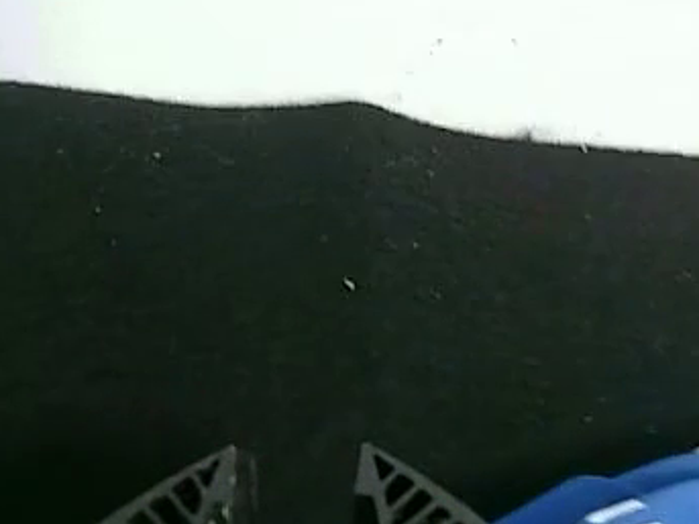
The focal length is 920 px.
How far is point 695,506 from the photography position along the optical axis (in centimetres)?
14.9

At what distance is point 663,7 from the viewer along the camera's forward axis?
0.753 ft

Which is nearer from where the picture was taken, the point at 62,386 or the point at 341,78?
the point at 62,386

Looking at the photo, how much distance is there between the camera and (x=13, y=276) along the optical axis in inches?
7.27

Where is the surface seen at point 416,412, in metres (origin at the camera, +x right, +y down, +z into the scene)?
(0.013, 0.030, 0.182)

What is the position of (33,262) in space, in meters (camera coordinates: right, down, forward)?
(-0.065, 0.000, 0.188)

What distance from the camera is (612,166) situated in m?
0.237

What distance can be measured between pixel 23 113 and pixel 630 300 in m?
0.145

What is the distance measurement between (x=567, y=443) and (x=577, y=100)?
94 millimetres

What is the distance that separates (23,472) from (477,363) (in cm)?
9.2

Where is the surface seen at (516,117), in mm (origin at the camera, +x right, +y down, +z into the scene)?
(42, -36, 236)

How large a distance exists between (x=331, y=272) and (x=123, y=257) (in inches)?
1.75

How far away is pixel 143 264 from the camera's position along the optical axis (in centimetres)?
19.2

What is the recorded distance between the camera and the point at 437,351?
0.631 feet

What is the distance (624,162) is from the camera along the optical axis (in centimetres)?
23.9

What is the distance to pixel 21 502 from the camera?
156 mm

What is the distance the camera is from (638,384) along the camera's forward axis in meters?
0.196

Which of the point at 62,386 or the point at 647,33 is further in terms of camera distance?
the point at 647,33

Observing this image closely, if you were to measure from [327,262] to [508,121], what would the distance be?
0.218 feet

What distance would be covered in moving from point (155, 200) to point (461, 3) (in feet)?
0.283
